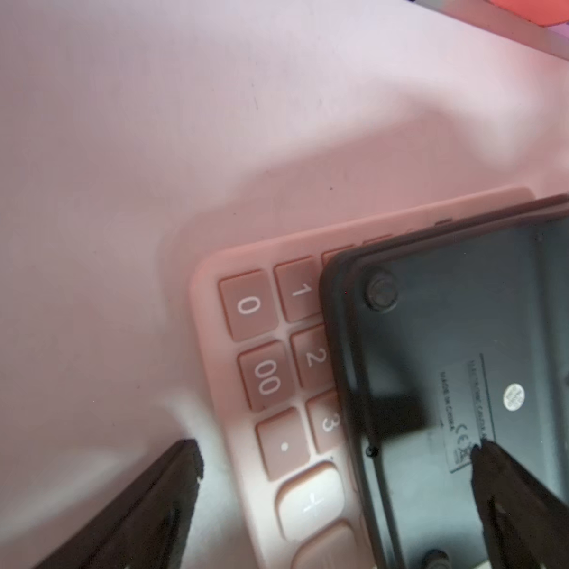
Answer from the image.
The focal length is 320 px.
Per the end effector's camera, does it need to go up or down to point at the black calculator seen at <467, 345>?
Looks like up.

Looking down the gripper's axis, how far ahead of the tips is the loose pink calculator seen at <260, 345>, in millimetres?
Approx. 17 millimetres.

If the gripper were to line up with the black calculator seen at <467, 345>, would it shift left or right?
I'm going with right.

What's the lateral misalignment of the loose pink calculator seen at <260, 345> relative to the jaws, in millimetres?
About 22 millimetres left, I think.

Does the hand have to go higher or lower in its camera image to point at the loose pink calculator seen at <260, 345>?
In the picture, up.

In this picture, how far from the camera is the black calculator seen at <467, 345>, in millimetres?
It's 104 millimetres away.

